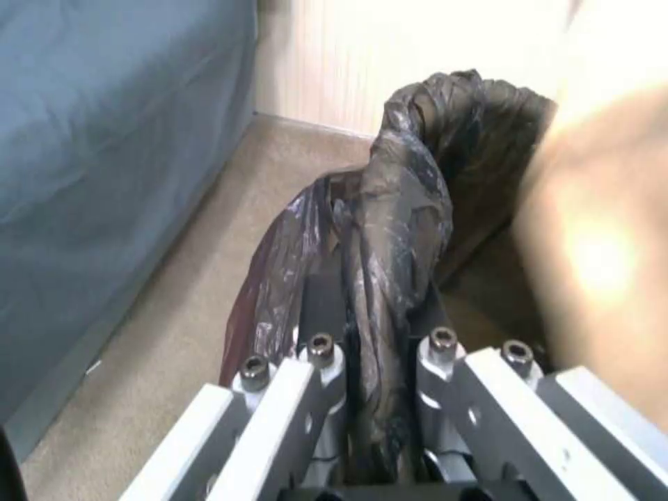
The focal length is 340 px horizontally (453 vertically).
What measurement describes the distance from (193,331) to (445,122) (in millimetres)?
483

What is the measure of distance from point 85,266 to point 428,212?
40.0 centimetres

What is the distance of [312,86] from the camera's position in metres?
0.893

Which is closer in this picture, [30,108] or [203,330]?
[30,108]

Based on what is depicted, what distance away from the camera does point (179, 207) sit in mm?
552

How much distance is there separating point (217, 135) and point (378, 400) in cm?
62.0

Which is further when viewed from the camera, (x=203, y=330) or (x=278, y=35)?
(x=278, y=35)

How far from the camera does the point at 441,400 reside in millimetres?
95

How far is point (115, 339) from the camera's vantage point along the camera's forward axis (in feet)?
1.739

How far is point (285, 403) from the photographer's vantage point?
0.079 metres

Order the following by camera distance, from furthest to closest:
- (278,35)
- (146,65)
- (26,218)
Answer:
(278,35), (146,65), (26,218)

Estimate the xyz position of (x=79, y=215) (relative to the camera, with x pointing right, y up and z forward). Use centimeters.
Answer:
(-27.0, 3.3, 36.3)

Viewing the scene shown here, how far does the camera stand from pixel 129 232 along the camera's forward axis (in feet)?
1.449

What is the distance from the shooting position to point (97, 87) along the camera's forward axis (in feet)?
1.282

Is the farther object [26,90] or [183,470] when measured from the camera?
[26,90]

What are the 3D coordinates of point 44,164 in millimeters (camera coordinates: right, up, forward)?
(-277, 67, 328)

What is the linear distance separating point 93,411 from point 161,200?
9.33 inches

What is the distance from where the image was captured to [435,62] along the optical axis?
80.1 cm

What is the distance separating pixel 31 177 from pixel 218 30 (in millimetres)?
387

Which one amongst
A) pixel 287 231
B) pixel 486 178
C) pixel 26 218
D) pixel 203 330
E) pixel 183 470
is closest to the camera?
pixel 183 470

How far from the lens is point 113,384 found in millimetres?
488

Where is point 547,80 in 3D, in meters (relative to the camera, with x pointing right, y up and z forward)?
(0.499, 0.304, 0.771)

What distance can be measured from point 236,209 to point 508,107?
615mm
